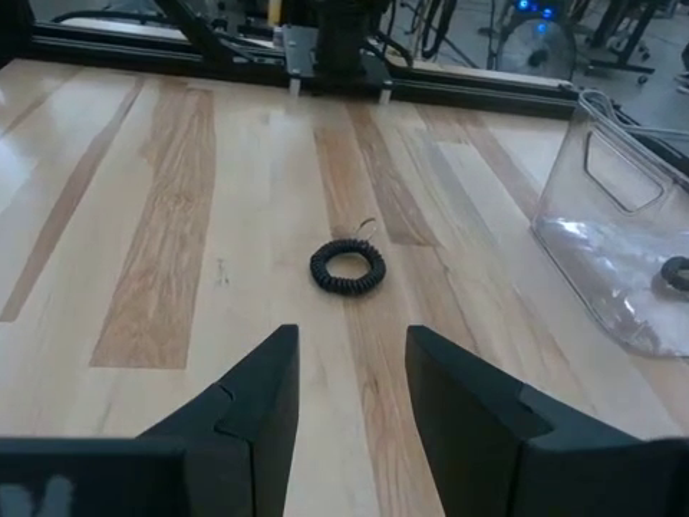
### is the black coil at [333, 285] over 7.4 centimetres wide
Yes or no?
no

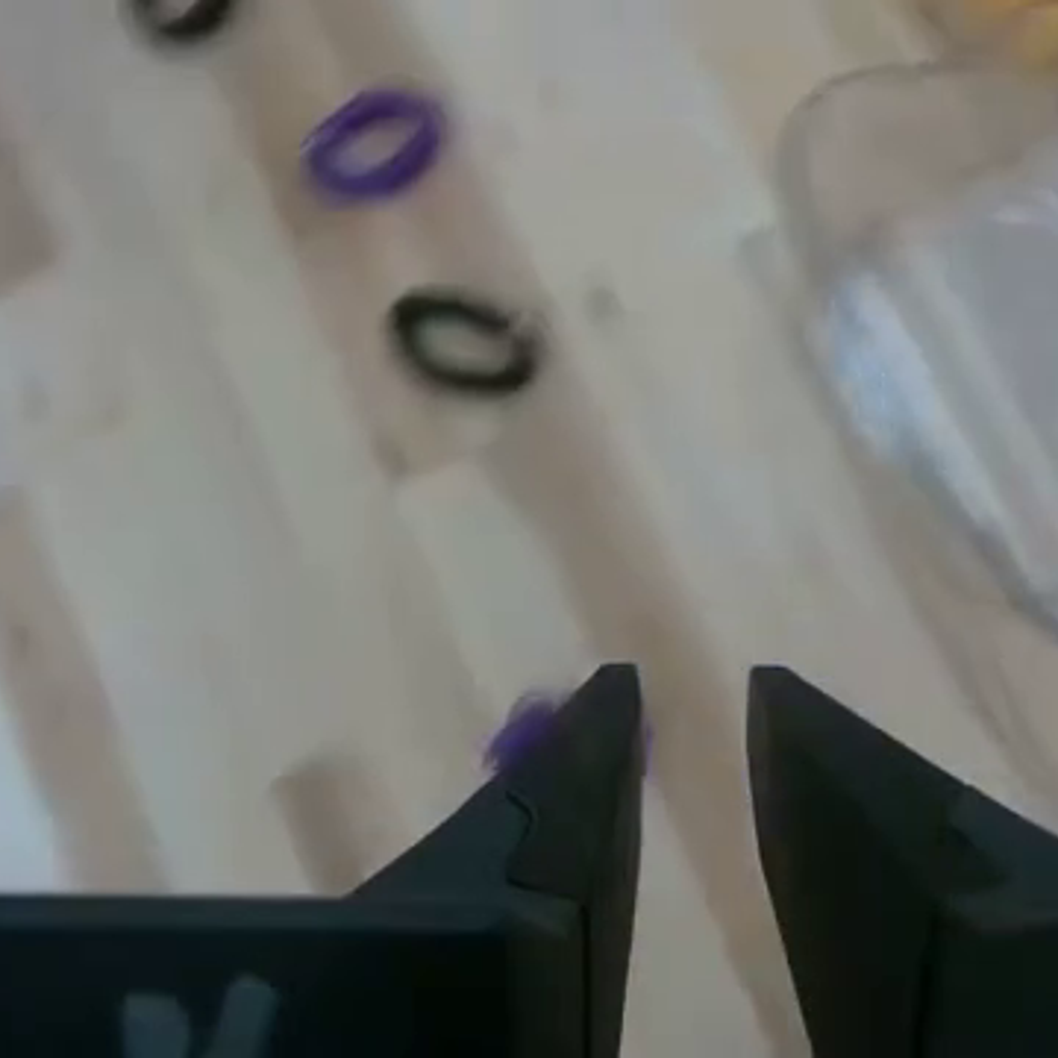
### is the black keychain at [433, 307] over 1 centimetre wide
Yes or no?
yes

